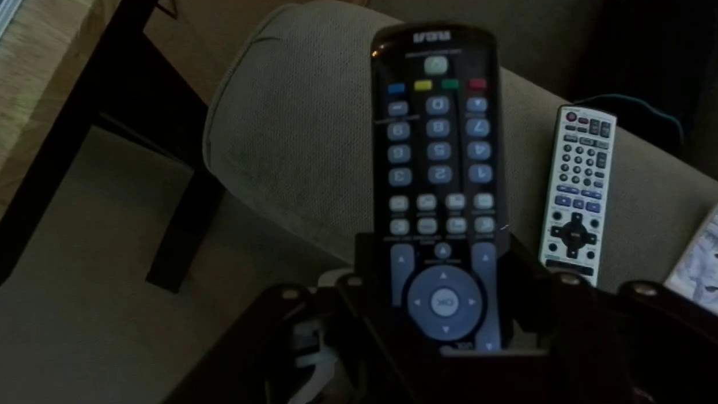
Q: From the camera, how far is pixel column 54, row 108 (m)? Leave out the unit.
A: 0.38
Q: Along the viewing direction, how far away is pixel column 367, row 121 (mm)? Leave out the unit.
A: 387
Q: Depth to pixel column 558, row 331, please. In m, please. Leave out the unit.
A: 0.10
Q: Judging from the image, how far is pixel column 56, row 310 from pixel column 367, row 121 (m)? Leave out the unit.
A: 1.01
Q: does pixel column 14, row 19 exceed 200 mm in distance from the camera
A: Yes
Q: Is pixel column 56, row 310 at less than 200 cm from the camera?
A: Yes
